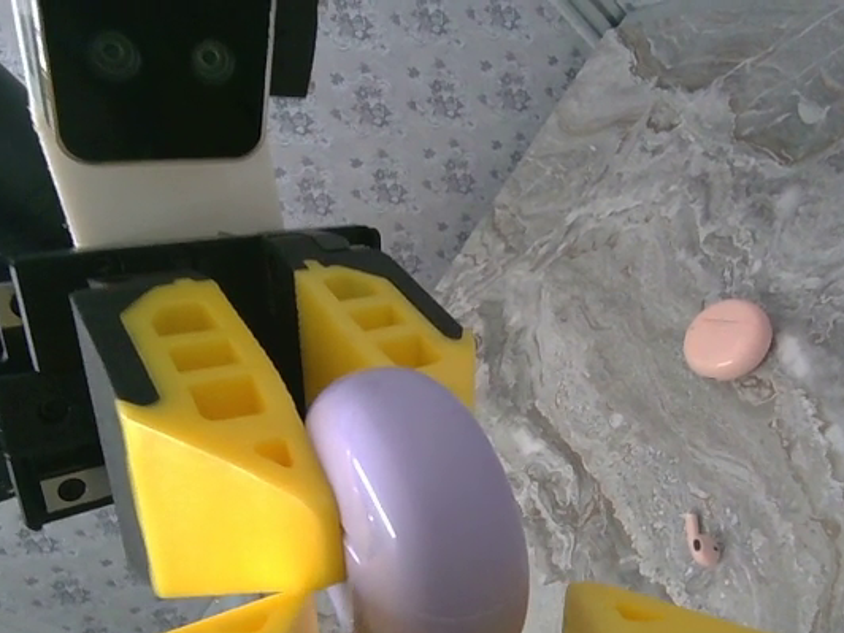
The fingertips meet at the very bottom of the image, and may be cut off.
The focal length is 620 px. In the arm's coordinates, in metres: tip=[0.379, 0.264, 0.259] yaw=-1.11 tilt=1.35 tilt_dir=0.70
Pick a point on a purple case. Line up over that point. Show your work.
Purple case: at (425, 540)
Where the gripper would land: (440, 616)
Gap right in the picture ≈ 0.014 m (as if seen from straight overhead; perspective puts the point's pixel left of the landing spot)
Gap up in the picture ≈ 0.001 m
Picture right, in the arm's axes = (cos(yaw), sin(yaw)) = (cos(-1.11), sin(-1.11)) = (0.445, -0.896)
Picture up, in the arm's axes = (-sin(yaw), cos(yaw)) = (0.896, 0.445)
Move = gap right × picture right + gap up × picture up = 0.014 × (0.445, -0.896) + 0.001 × (0.896, 0.445) = (0.007, -0.012) m
Goal = tip + move = (0.379, 0.264) + (0.007, -0.012) = (0.386, 0.252) m
Distance to move = √(0.007² + (-0.012)²) = 0.014 m
Lined up to begin with (within 0.02 m)? 0.014 < 0.02, so yes
